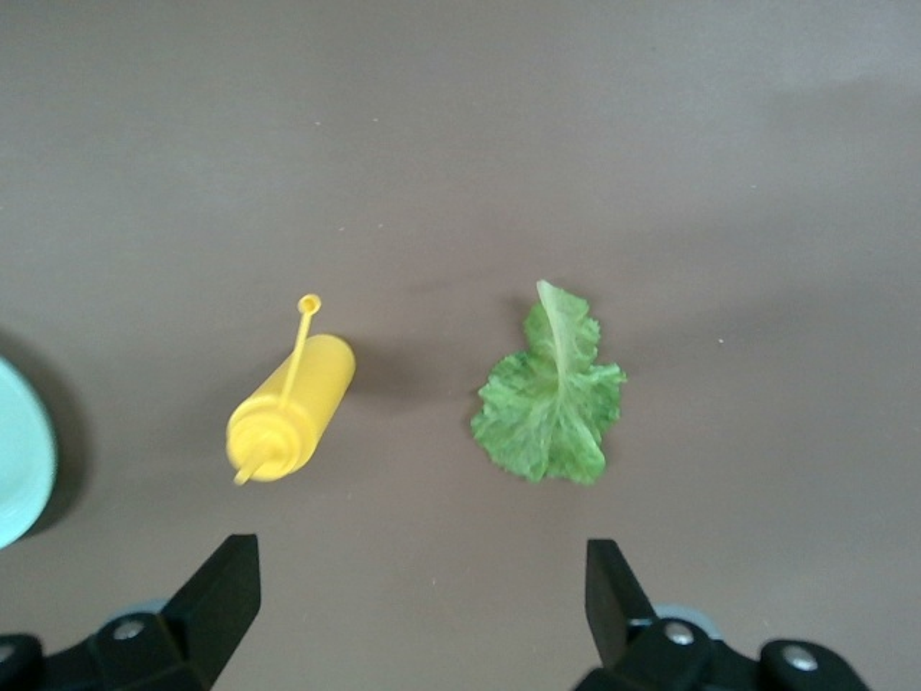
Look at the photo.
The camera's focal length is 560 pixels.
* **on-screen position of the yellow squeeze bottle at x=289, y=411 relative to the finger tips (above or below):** above
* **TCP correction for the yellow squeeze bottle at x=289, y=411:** 8 cm to the left, 1 cm up
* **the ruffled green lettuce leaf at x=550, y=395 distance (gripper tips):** 27 cm
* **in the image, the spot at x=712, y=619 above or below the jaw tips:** below
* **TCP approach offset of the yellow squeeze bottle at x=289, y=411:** 13 cm
